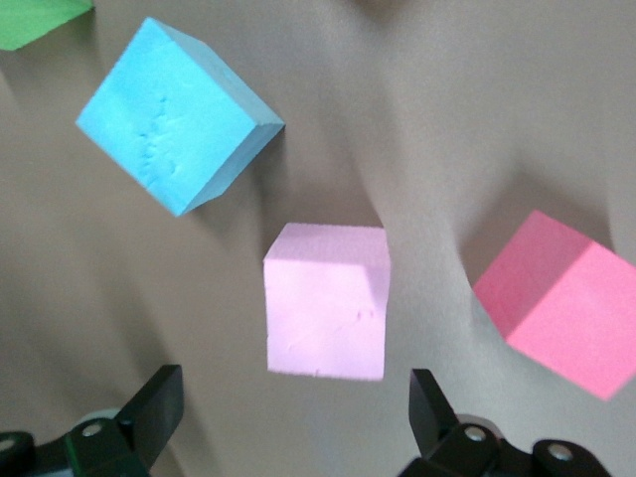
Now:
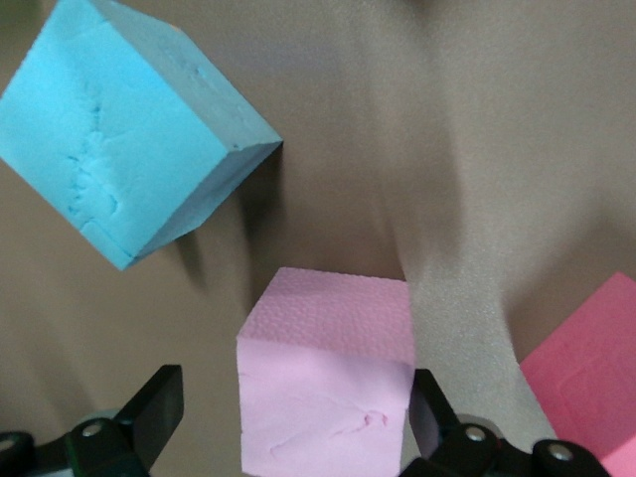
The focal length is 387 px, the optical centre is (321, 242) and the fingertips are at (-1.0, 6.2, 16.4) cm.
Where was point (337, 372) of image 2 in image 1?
[336, 281]
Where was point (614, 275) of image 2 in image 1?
[533, 212]
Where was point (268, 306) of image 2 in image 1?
[283, 243]
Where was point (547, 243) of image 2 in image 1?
[483, 191]
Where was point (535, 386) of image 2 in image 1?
[484, 301]
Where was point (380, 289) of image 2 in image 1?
[363, 233]
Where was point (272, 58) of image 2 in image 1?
[275, 62]
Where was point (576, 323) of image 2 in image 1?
[509, 250]
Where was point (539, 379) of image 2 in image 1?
[486, 294]
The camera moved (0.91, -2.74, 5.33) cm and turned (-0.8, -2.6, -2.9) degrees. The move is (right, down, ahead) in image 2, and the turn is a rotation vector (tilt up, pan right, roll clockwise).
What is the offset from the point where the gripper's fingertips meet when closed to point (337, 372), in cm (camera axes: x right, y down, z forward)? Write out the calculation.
Same point in image 1: (336, 281)
Lens distortion: small
Without the rotation = (336, 281) rotated by (0.8, 2.6, 2.9) degrees = (352, 277)
Disparity in y = 277 - 372 = -95 px
Pixels from centre = 277 - 242 = 35 px
Depth = (focal length * move down - pixels from centre * move ahead) / disparity = (387 * (-2.74) - 35 * 5.33) / (-95) = (-1060.38 - 186.55) / (-95) = -1246.93 / (-95) = 13.1 cm
Right of the camera = (x - centre x) * depth / focal length = (337 - 321) * 13.1 / 387 = 0.5 cm
Down from the camera = (y - centre y) * depth / focal length = (372 - 242) * 13.1 / 387 = 4.4 cm
From the fingertips = (right, down, depth) - fingertips = (0.5, 4.4, 13.1) - (-1.0, 6.2, 16.4) = (1.5, -1.8, -3.3) cm
Between the fingers? no
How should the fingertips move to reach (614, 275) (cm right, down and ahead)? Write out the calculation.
Same point in image 1: (533, 212)
Lens distortion: small
Without the rotation = (533, 212) rotated by (0.8, 2.6, 2.9) degrees = (558, 217)
Disparity in y = 217 - 275 = -58 px
Pixels from centre = 217 - 242 = -25 px
Depth = (focal length * move down - pixels from centre * move ahead) / disparity = (387 * (-2.74) - (-25) * 5.33) / (-58) = (-1060.38 - (-133.25)) / (-58) = -927.13 / (-58) = 16.0 cm
Right of the camera: about 12.3 cm
Down from the camera: about 1.4 cm
From the fingertips = (right, down, depth) - fingertips = (12.3, 1.4, 16.0) - (-1.0, 6.2, 16.4) = (13.3, -4.8, -0.4) cm
Between the fingers? no
